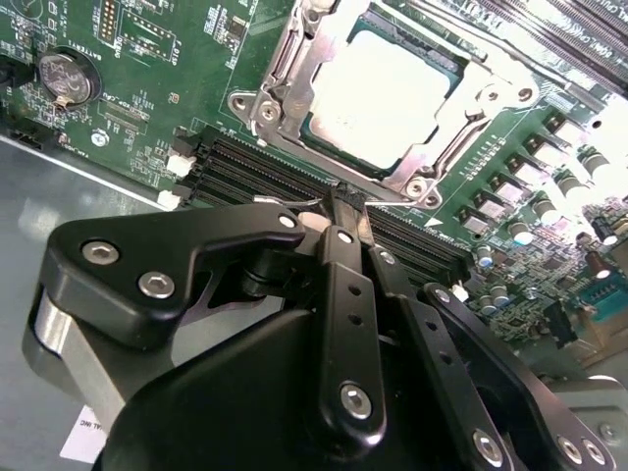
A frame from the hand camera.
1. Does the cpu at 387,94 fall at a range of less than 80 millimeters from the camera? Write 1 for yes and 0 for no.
0
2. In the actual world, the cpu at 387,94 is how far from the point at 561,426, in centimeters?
11.2 centimeters
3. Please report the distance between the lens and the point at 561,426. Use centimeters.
8.6 centimeters
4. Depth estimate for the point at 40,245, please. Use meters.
0.150 meters
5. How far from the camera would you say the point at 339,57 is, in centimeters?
13.5 centimeters
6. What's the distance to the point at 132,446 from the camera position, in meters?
0.051 meters
